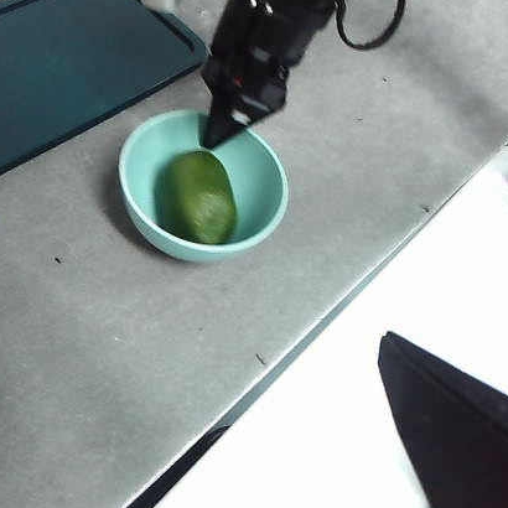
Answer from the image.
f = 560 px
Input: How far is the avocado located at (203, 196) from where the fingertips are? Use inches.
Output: 11.0 inches.
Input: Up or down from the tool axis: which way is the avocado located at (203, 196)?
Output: Down.
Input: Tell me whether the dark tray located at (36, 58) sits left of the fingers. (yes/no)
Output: Yes.
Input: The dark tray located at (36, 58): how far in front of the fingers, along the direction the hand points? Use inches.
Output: 16.5 inches.
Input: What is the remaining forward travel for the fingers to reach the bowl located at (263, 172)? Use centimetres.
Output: 31.0 centimetres.
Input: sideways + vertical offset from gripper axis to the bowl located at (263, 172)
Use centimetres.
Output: 6.7 centimetres to the right, 5.0 centimetres down.
